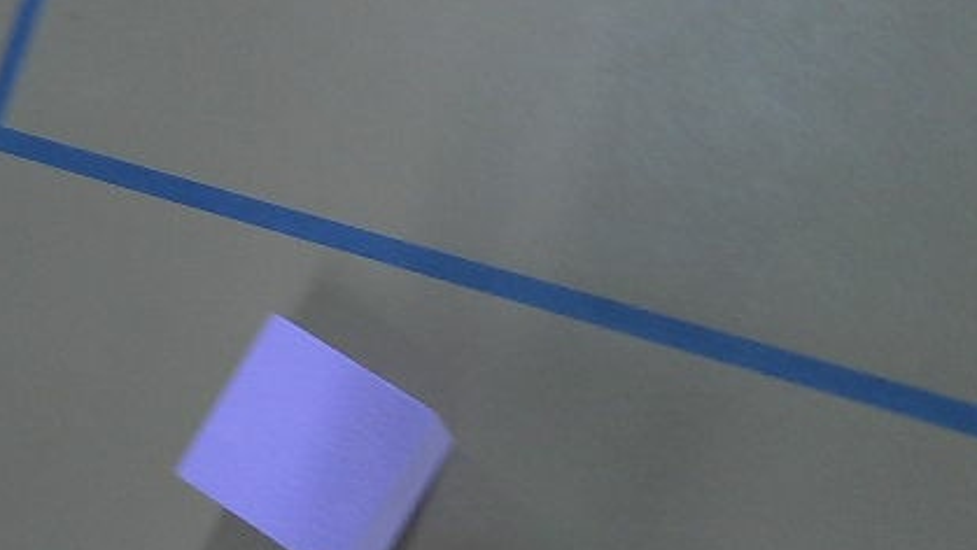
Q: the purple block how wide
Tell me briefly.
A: 7.6 cm or so.
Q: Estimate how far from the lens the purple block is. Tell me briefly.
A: About 33.4 cm from the camera.
